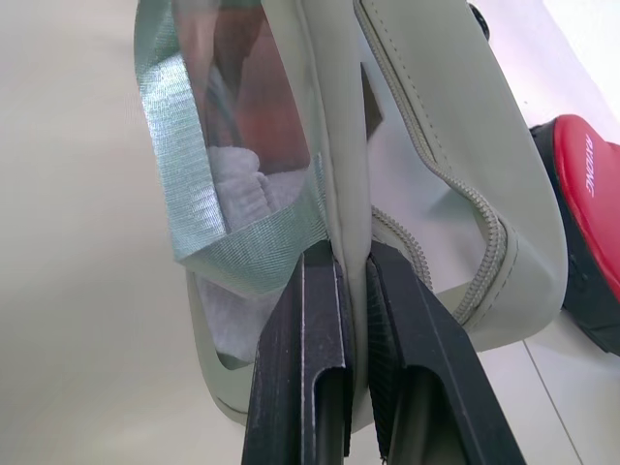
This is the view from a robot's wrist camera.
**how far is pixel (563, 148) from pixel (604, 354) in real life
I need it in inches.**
7.1 inches

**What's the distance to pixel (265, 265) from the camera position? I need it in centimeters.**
11.3 centimeters

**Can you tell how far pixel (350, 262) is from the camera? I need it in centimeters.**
7.7 centimeters

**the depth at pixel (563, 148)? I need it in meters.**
0.305 meters

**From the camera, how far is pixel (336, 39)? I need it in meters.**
0.087 meters

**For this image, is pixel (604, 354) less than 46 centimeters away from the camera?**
yes

